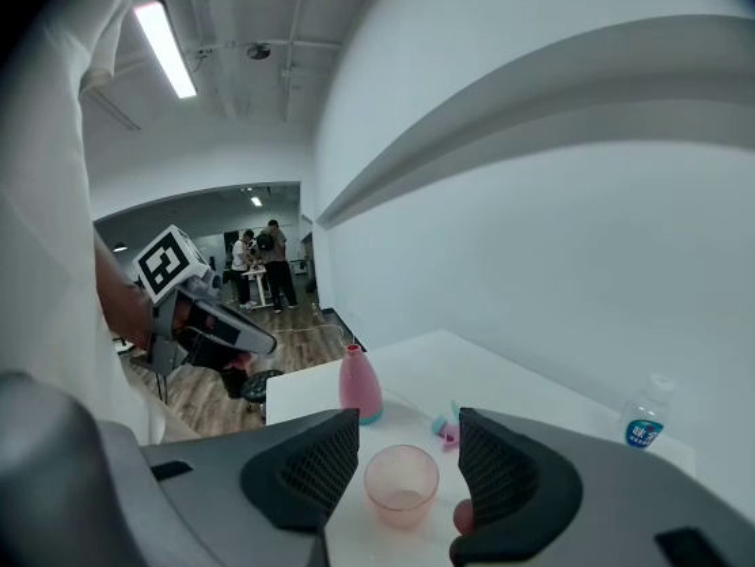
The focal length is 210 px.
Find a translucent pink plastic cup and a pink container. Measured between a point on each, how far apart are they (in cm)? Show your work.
Translucent pink plastic cup: pixel (402, 477), depth ~ 19.7 cm
Pink container: pixel (360, 386), depth ~ 34.1 cm
Offset across the image ~ 9.7 cm
Depth offset = 34.1 - 19.7 = 14.4 cm
Total distance = sqrt(offset across the image**2 + depth offset**2) = sqrt(9.7**2 + 14.4**2) = 17.4 cm
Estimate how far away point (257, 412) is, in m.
1.230
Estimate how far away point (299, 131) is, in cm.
236.9
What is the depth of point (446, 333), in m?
0.730
